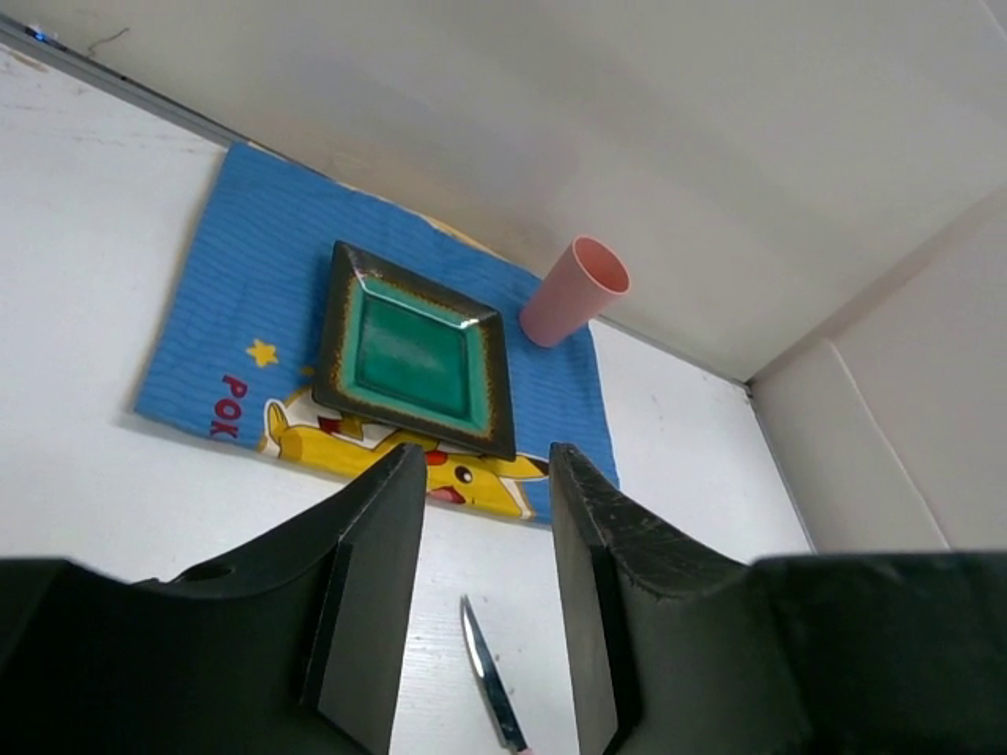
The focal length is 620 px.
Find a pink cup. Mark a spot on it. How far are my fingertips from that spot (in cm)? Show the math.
Where the fingertips would meet: pixel (483, 453), depth: about 14.9 cm
Pink cup: pixel (589, 276), depth: about 67.0 cm
Forward = object depth - fingertip depth = 67.0 - 14.9 = 52.1 cm
Right of the fingertips: about 9.4 cm
Down from the fingertips: about -13.6 cm
Total distance = sqrt(forward^2 + right^2 + down^2) = sqrt(52.1^2 + 9.4^2 + (-13.6)^2) = 54.7 cm
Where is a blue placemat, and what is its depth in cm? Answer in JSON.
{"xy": [228, 376], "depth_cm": 48.4}
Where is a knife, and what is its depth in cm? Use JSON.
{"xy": [480, 653], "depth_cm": 47.9}
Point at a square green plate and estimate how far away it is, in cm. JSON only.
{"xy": [414, 353], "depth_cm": 61.8}
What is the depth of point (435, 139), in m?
0.701
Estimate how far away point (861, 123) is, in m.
0.743
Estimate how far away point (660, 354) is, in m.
0.955
